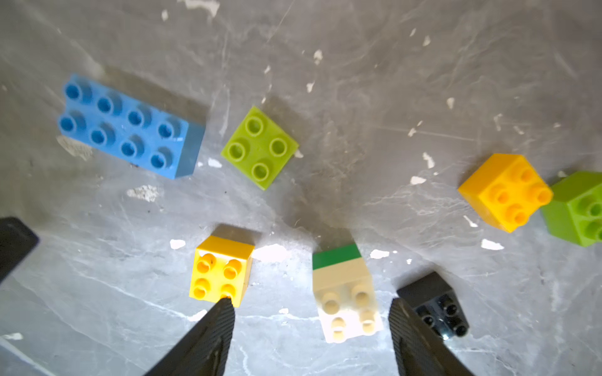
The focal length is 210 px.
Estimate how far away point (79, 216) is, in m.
0.143
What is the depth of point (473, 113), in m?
0.136
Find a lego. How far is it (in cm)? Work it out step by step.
Location: (259, 147)
Endpoints: (237, 129), (282, 168)
Size in the image = sqrt((282 - 237)^2 + (168 - 129)^2) = 60 px
True size ≈ 3.2 cm
Distance from the camera = focal length * true size / size in the image = 210 * 3.2 / 60 = 11.2 cm
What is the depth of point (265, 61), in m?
0.128
